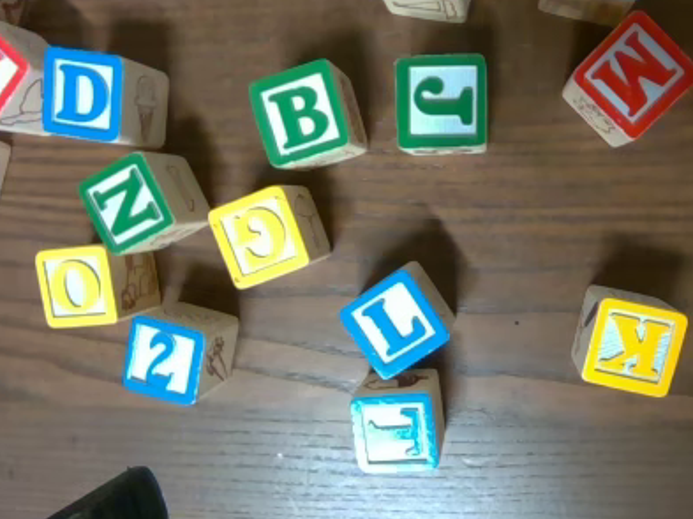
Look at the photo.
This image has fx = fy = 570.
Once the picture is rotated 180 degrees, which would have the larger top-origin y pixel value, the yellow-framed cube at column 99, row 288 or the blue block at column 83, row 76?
the blue block
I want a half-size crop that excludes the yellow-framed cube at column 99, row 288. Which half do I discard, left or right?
left
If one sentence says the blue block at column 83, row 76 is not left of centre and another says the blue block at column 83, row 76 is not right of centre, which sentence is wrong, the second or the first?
the first
